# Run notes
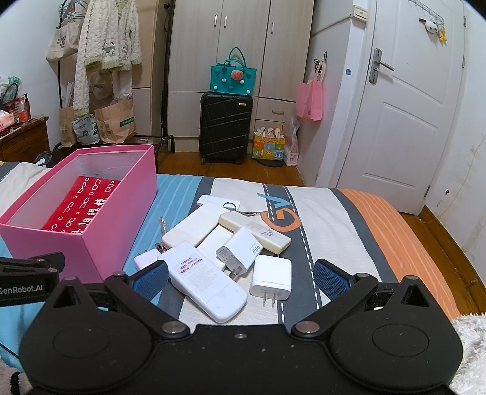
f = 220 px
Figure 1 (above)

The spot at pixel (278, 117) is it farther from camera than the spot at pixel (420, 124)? yes
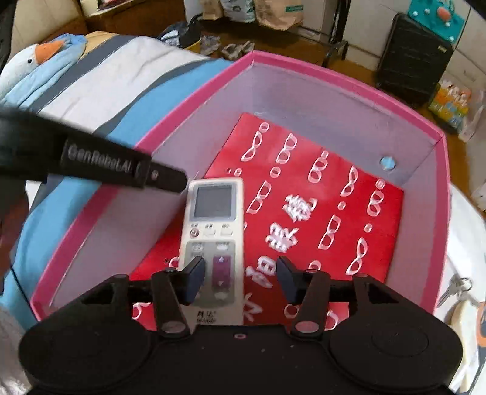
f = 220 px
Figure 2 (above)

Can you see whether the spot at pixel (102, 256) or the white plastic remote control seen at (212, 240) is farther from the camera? white plastic remote control seen at (212, 240)
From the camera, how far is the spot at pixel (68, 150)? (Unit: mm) 63
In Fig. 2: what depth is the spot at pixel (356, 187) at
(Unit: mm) 206
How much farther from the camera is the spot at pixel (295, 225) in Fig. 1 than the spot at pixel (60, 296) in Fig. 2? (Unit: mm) 300
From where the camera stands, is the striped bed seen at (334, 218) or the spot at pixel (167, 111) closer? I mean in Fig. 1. striped bed seen at (334, 218)
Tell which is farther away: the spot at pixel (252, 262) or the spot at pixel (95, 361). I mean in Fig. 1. spot at pixel (252, 262)
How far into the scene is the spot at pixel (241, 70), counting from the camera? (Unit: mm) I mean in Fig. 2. 189
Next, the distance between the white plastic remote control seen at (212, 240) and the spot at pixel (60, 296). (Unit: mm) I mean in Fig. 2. 129
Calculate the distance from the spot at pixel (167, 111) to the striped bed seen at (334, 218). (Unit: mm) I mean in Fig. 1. 1565
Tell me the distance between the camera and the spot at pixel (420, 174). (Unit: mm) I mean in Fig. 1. 1241
